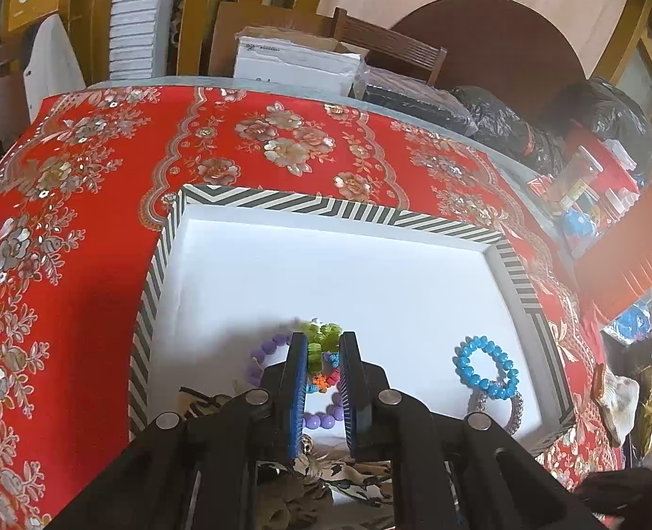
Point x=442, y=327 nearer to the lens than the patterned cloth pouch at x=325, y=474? No
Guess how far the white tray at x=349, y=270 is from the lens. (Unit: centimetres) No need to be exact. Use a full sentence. From the lens, the white tray at x=349, y=270 is about 24 centimeters away.
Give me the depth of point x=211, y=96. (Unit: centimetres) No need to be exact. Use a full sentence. Seen from the camera, point x=211, y=96 lies at a depth of 36 centimeters.
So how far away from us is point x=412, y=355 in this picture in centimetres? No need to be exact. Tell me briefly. The range from the camera to point x=412, y=355 is 20 centimeters.
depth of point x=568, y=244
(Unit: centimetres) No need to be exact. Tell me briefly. The depth of point x=568, y=244 is 45 centimeters.
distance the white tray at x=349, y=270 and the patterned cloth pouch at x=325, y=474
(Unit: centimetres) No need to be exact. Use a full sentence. The estimated distance from the patterned cloth pouch at x=325, y=474 to the white tray at x=349, y=270 is 15 centimeters.
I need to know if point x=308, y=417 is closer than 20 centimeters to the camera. Yes
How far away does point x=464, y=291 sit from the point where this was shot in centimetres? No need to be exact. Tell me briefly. The camera sees point x=464, y=291 at a depth of 26 centimeters.
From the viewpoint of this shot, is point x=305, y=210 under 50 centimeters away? Yes
